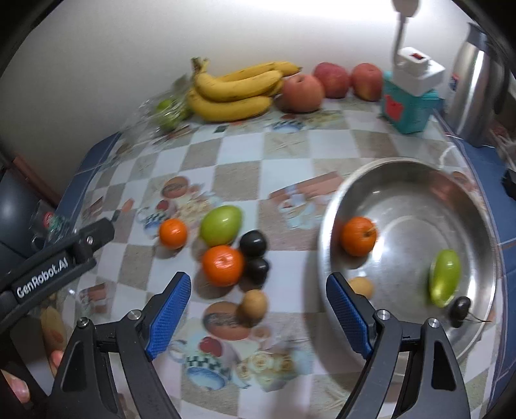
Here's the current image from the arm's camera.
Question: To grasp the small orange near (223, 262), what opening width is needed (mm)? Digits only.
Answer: 38

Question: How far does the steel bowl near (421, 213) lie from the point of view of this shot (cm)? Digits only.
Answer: 17.5

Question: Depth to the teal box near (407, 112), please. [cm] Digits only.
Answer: 19.7

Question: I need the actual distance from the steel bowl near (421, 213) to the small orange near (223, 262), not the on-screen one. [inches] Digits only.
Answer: 9.1

